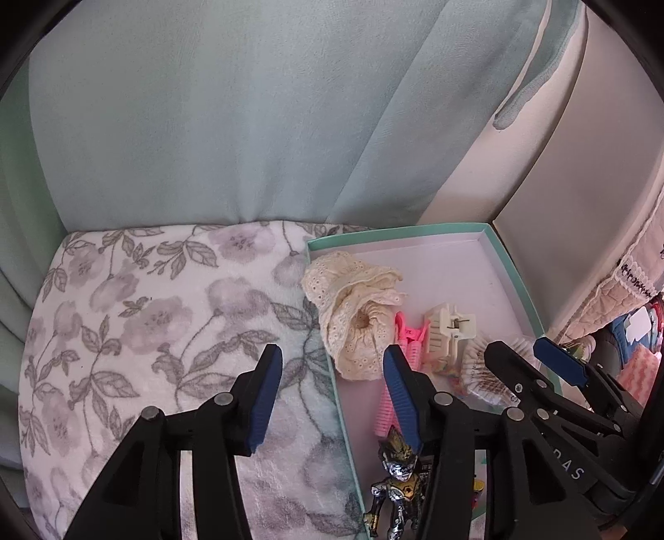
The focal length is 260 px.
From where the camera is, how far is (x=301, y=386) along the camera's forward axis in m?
0.203

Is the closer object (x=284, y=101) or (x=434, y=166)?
(x=284, y=101)

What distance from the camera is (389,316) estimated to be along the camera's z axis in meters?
0.203

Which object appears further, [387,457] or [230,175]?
[230,175]

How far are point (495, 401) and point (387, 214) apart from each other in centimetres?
24.1

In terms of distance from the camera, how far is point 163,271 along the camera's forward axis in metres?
0.236

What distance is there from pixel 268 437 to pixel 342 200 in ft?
0.818

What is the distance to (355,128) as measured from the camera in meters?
0.198

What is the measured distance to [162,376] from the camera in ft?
0.585

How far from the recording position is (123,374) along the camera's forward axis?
167 mm

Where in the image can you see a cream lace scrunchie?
[353, 307]

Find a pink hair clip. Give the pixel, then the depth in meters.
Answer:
(409, 337), 0.205 meters

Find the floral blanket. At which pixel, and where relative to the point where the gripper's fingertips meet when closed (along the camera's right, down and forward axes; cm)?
(145, 312), offset (-18.6, -0.8, 7.6)

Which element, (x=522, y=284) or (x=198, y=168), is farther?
(x=522, y=284)

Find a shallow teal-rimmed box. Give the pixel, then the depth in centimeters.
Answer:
(394, 233), 25.8 centimeters

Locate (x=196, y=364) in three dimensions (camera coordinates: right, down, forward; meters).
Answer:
(-0.117, 0.068, 0.194)

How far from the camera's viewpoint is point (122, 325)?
0.629 feet

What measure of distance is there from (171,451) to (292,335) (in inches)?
6.72

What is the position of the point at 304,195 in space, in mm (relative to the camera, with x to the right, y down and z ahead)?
(-29, -99, 266)

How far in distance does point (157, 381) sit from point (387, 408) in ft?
0.645

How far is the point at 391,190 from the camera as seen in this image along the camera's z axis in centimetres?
26.7
